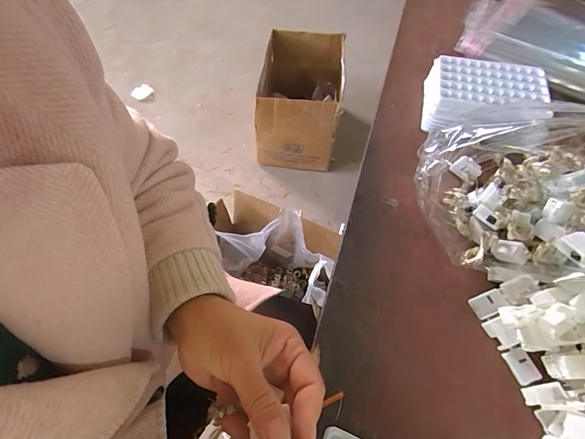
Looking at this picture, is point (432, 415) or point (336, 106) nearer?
point (432, 415)

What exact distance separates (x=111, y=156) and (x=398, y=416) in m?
0.301

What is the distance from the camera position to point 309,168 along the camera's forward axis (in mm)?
1287

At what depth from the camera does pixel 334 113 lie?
1.059 metres

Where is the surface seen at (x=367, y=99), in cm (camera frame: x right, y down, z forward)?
(31.6, -51.3, 151.4)

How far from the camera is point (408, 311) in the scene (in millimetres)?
335

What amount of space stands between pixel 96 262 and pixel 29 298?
0.045 meters

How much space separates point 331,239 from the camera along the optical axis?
0.847m

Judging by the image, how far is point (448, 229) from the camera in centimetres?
36.1

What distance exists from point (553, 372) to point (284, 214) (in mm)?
586

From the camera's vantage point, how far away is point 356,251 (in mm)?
366

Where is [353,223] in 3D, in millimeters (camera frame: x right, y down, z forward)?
(64, 5, 379)

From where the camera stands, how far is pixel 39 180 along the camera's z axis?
184mm

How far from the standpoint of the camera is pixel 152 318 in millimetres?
268

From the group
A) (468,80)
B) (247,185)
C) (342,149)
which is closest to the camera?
(468,80)

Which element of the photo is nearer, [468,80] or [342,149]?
[468,80]

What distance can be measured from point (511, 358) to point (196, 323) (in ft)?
0.897

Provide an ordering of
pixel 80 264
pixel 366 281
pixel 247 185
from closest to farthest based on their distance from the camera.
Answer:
pixel 80 264, pixel 366 281, pixel 247 185

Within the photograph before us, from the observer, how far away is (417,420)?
11.61 inches

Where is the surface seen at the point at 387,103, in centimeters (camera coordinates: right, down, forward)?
(12.2, -15.2, 46.8)

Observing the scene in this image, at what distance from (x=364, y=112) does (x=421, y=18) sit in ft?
3.157

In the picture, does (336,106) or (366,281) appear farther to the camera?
(336,106)

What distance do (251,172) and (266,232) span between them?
1.687 ft
